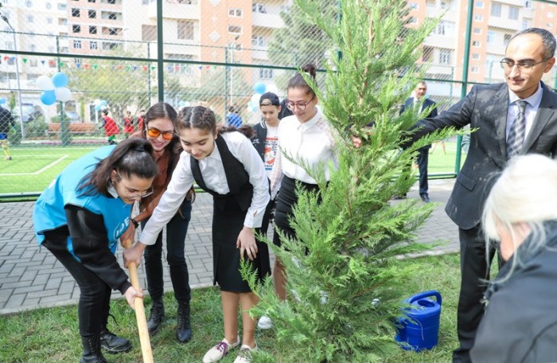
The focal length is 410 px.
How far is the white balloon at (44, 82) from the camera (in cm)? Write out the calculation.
Endpoints: (35, 83), (53, 83)
Real size: about 33.1 cm
Size in the image = 53 - 35 = 18 px
Depth = focal length * real size / size in the image = 410 * 33.1 / 18 = 753.9 cm
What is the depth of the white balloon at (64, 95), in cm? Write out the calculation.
Endpoints: (55, 94), (71, 94)
Real size: about 31.7 cm
Size in the image = 71 - 55 = 16 px
Depth = focal length * real size / size in the image = 410 * 31.7 / 16 = 812.3 cm
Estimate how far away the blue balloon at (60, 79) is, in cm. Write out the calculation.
Endpoints: (51, 79), (68, 79)
Real size: about 32.1 cm
Size in the image = 68 - 51 = 17 px
Depth = focal length * real size / size in the image = 410 * 32.1 / 17 = 774.2 cm
